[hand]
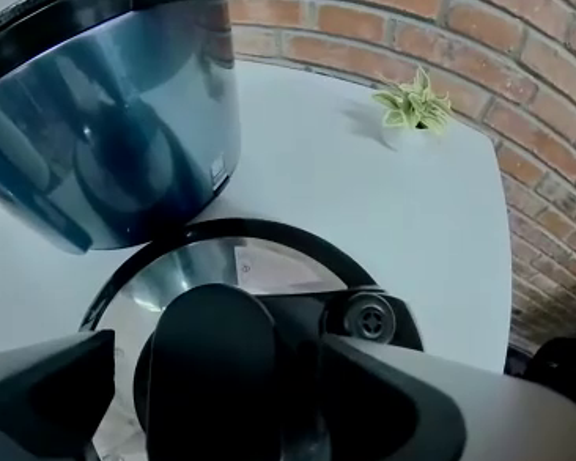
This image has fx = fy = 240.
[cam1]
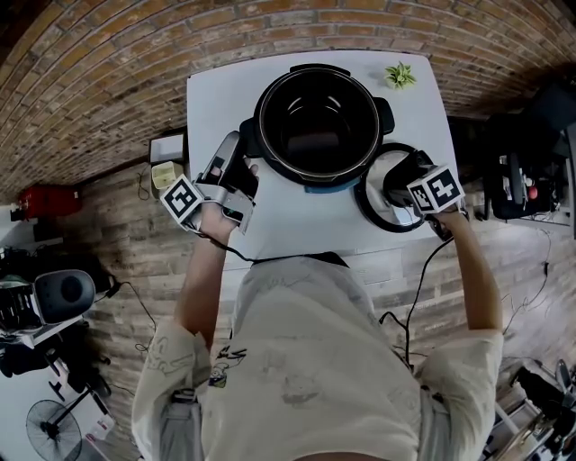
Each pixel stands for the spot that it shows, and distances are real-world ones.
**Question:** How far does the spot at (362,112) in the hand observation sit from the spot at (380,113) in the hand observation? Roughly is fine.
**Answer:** 3 cm.

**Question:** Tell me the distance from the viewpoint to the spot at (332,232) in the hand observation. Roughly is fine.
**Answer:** 22 cm.

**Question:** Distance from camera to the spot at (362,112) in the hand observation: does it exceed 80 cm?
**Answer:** No.

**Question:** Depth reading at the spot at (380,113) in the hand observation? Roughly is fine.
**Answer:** 33 cm.

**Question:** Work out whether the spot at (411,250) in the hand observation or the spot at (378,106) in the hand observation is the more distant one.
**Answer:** The spot at (378,106) in the hand observation.

